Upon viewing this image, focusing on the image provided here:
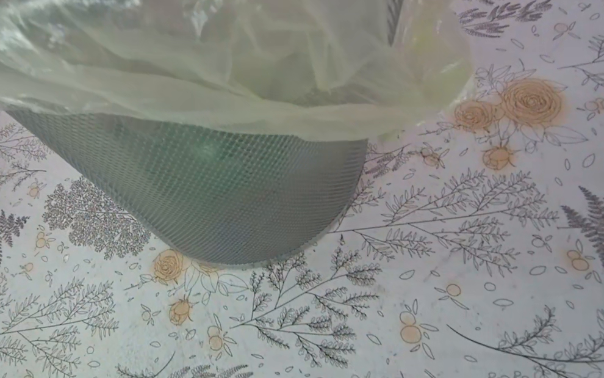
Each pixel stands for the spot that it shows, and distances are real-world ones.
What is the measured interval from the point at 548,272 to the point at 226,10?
1.049 ft

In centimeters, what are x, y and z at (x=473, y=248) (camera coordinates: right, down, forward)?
(11.6, 3.9, 34.6)

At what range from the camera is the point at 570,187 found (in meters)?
0.362

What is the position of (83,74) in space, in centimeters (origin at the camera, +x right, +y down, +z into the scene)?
(-5.0, -2.5, 8.5)

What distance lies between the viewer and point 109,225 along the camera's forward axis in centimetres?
36.4

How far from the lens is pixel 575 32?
0.420m

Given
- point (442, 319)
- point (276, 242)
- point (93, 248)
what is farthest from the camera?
point (93, 248)

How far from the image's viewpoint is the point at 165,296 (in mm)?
336

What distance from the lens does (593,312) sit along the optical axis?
12.85 inches

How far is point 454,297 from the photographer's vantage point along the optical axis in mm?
331

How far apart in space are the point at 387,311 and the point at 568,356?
0.336 ft

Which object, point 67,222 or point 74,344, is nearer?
point 74,344

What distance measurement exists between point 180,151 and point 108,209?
242 mm

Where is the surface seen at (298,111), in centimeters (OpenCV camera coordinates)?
(-0.3, -2.4, 13.7)

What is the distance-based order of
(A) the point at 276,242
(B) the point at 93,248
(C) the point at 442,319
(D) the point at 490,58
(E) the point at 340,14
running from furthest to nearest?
(D) the point at 490,58, (B) the point at 93,248, (C) the point at 442,319, (A) the point at 276,242, (E) the point at 340,14

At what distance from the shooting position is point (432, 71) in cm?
20.2

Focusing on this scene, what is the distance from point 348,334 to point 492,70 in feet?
0.809

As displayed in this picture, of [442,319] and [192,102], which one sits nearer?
[192,102]

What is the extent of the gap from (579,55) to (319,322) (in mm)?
296

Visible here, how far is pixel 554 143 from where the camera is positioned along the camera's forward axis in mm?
377

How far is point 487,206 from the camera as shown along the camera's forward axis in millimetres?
358

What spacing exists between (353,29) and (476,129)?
311mm

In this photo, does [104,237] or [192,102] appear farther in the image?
[104,237]
